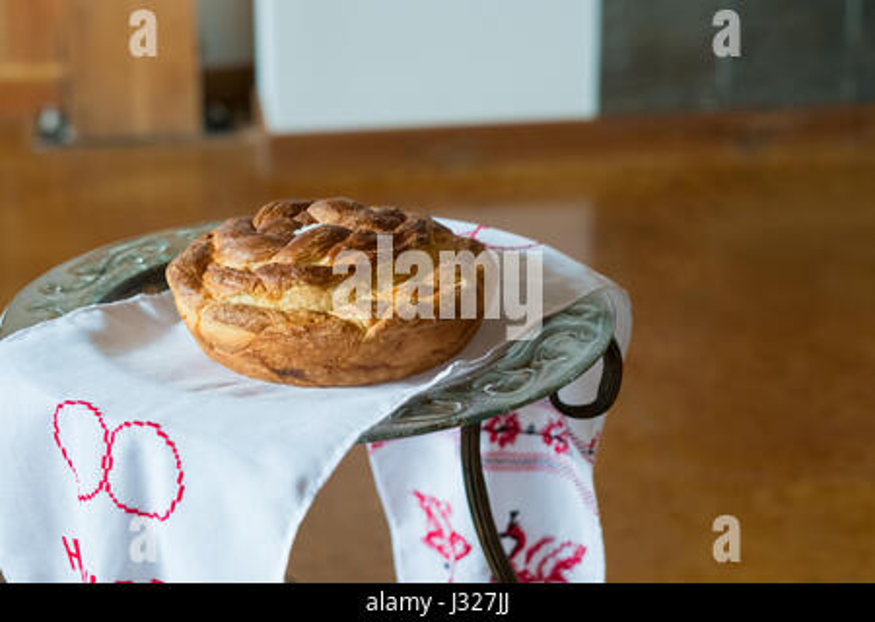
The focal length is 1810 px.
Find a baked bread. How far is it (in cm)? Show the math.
Location: (300, 296)
Opposite edges: (168, 280), (483, 304)
Apparent size = sqrt((483 - 168)**2 + (304 - 280)**2) = 316 px
Actual size ~ 24.0 cm
Depth = focal length * actual size / apparent size = 1810 * 24.0 / 316 = 137.5 cm
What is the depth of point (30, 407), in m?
1.341
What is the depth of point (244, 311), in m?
1.365
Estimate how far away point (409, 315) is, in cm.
136.5
